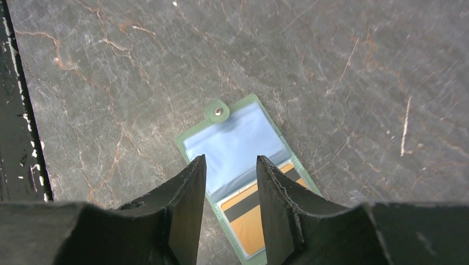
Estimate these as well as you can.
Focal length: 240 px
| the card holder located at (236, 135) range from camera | 25.7cm |
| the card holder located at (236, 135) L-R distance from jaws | 0.5cm to the right |
